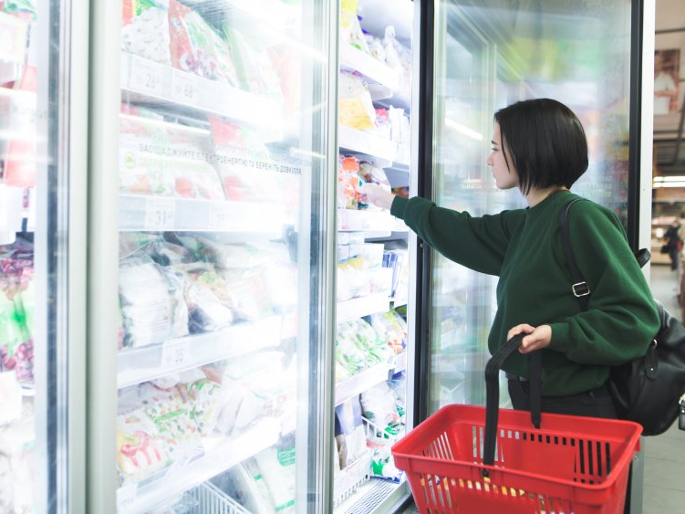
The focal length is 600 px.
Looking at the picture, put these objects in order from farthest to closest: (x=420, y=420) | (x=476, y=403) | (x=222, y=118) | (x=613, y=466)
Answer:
(x=476, y=403)
(x=420, y=420)
(x=222, y=118)
(x=613, y=466)

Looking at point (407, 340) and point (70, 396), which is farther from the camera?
point (407, 340)

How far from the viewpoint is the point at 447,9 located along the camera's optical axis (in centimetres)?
245

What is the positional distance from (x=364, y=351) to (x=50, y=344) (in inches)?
62.6

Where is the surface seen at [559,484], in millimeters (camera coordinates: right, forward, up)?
(372, 1050, -390)

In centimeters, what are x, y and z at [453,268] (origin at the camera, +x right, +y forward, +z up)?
(48, 265, -5)

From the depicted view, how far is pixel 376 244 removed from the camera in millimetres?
2598

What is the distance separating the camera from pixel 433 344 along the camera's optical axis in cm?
246

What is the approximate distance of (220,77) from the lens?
166 centimetres

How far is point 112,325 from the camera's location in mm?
1075

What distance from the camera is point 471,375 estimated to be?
9.23ft

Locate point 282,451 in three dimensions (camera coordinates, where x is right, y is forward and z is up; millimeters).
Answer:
(-188, 1848, -604)

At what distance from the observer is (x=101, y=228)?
1.06 meters

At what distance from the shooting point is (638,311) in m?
1.44

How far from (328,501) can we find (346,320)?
743 mm

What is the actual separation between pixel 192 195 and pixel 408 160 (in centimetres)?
146

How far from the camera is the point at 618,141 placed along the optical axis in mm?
2304

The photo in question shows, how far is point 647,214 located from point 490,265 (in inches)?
28.6

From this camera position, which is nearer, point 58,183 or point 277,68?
point 58,183

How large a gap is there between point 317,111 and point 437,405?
1.37 meters

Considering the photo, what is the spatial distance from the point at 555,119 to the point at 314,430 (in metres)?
1.11

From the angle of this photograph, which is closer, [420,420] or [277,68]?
[277,68]

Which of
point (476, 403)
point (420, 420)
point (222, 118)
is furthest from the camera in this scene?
point (476, 403)
